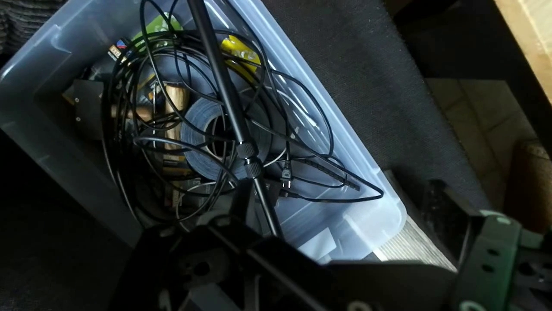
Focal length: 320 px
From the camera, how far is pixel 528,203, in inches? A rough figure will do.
About 39 inches.
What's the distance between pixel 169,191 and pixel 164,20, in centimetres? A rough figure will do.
~30 centimetres
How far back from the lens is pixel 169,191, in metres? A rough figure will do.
Maybe 0.59 metres.
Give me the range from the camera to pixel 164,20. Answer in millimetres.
501 millimetres or so.
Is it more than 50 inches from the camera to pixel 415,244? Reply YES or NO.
NO.
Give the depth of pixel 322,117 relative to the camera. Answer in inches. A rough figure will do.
About 19 inches from the camera.
